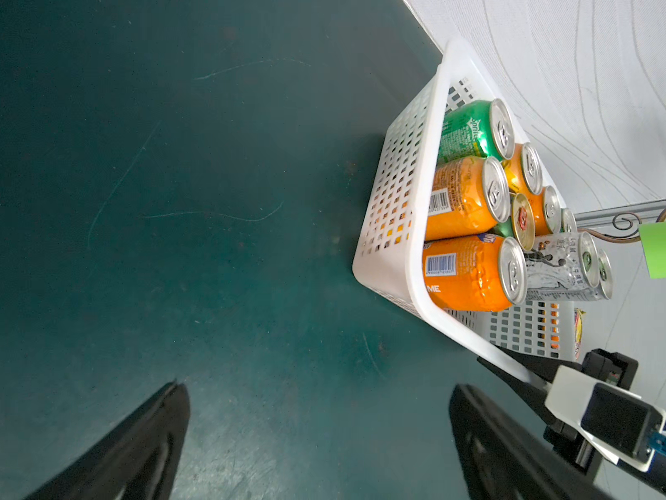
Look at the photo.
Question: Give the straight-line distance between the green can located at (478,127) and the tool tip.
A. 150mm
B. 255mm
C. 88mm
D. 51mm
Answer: B. 255mm

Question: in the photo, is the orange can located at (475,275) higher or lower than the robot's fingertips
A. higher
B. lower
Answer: A. higher

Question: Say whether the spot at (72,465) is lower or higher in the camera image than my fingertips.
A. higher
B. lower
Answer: B. lower

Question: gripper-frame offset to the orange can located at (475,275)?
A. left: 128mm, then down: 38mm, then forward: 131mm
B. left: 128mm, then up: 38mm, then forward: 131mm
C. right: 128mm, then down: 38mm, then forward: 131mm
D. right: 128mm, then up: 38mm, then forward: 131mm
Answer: C. right: 128mm, then down: 38mm, then forward: 131mm

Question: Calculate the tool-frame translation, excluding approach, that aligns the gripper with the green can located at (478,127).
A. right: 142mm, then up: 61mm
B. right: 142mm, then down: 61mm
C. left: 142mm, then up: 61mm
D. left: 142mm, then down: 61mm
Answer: A. right: 142mm, then up: 61mm

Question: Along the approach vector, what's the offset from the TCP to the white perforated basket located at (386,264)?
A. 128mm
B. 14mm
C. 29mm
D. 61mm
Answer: A. 128mm

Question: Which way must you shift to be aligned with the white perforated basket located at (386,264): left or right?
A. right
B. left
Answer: A. right

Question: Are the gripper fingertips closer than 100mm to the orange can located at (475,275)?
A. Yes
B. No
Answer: B. No

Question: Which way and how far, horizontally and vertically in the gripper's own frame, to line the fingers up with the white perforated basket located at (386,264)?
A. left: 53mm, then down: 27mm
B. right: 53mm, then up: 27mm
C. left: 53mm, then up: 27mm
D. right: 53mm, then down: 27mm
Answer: D. right: 53mm, then down: 27mm

